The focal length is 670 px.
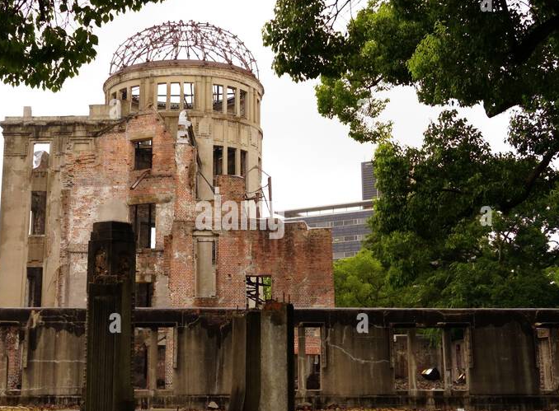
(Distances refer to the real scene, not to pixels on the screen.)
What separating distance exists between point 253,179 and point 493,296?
1939cm

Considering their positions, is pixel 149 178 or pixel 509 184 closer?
pixel 509 184

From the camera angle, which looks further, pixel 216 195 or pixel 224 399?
pixel 216 195

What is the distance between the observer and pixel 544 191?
14895 millimetres

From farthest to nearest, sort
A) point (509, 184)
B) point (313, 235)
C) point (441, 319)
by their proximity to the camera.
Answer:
point (313, 235) > point (441, 319) > point (509, 184)

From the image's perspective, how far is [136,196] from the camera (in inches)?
1322

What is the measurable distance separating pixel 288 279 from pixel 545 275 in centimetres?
1132

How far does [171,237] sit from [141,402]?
15.5 metres

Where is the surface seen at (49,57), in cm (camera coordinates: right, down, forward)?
(-333, -214, 974)

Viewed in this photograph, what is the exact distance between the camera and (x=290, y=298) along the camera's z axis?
102ft

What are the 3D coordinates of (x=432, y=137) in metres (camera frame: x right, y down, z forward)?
(3.29, -1.45, 14.93)

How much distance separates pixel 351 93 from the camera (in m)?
19.6

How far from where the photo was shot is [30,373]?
58.9 feet

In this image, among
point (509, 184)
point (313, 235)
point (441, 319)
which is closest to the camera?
point (509, 184)

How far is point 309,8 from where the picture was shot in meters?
11.6

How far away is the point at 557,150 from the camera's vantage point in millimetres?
13587

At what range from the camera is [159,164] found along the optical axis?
33854 mm

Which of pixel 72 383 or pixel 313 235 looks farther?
pixel 313 235

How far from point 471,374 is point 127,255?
10.9 metres

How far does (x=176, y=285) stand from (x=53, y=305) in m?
6.81

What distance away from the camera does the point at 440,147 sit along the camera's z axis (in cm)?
1478

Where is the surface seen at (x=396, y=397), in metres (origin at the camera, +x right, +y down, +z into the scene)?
(2.99, 4.95, 17.18)

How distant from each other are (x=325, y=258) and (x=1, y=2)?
949 inches
